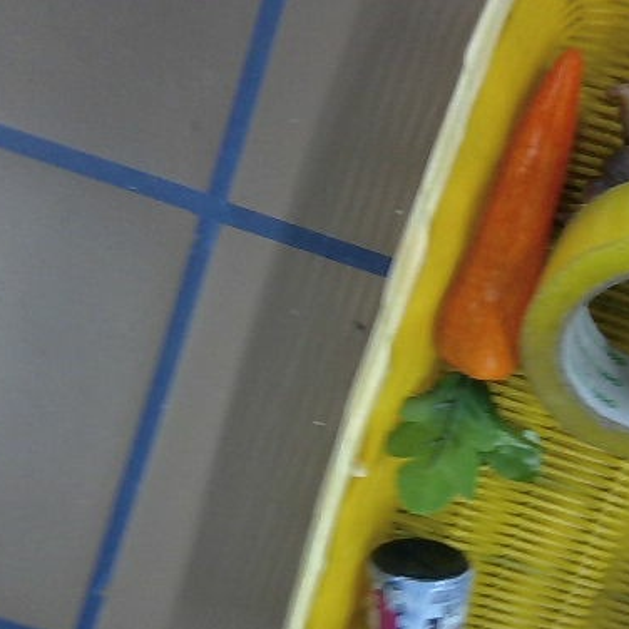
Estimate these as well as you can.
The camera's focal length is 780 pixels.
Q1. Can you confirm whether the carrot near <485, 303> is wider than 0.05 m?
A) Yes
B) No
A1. B) No

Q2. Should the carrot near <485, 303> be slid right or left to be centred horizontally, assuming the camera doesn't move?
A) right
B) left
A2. B) left

